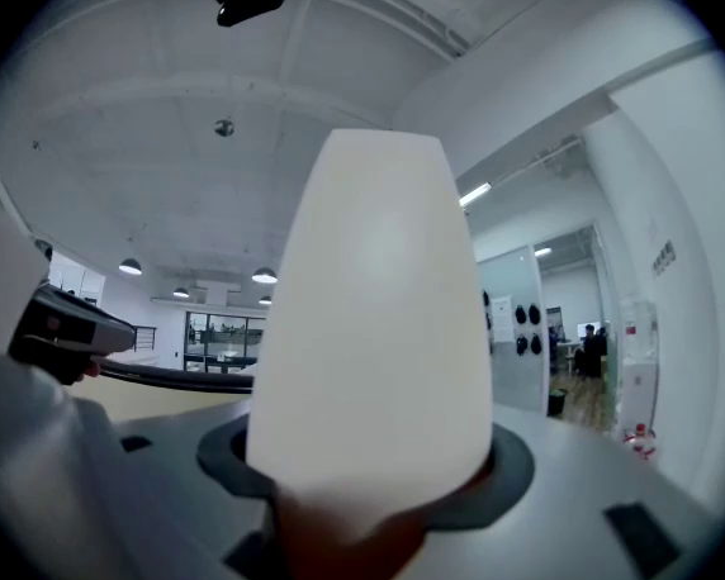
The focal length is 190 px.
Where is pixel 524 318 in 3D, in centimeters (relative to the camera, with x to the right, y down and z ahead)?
(224.0, 38.1, 216.6)

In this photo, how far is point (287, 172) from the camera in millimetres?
2720

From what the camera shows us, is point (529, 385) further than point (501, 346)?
No

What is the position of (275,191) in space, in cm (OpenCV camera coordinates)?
(-155.7, -177.3, 307.4)

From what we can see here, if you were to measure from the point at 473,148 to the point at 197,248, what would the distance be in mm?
6445

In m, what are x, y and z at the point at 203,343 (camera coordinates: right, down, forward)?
(-5.799, 1.920, 5.655)

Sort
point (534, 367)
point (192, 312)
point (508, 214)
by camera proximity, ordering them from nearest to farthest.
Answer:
point (534, 367) → point (508, 214) → point (192, 312)

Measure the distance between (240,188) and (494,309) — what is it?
185.35 inches

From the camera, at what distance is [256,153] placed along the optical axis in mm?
2293

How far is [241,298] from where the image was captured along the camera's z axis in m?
6.24

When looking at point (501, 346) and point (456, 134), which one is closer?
point (456, 134)

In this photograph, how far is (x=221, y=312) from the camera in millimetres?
5818

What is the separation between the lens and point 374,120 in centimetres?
188.4

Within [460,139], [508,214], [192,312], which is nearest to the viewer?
[460,139]

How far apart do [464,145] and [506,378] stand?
2.93 metres

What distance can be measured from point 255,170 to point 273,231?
173.2 cm

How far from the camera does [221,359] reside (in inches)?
228.34

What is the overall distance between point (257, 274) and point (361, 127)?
3198 mm

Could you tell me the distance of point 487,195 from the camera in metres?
2.76

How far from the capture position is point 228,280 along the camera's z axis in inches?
240.70

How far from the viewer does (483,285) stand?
9.252 ft

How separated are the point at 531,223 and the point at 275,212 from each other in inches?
176.10

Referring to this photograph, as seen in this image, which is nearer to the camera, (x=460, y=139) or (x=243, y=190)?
(x=460, y=139)
